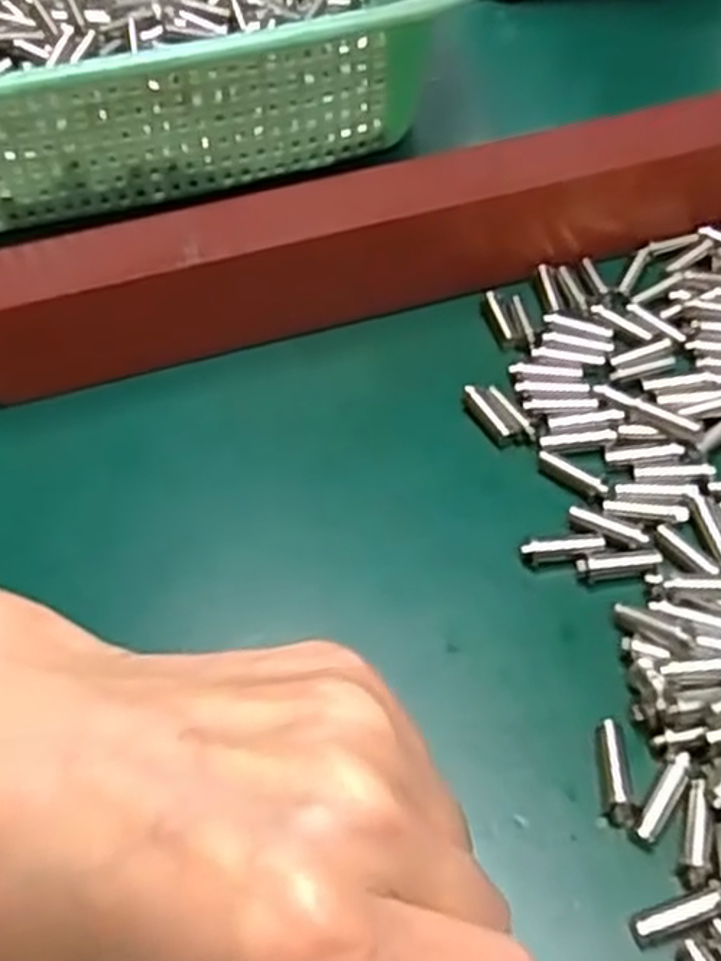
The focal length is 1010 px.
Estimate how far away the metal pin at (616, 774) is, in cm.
21.7
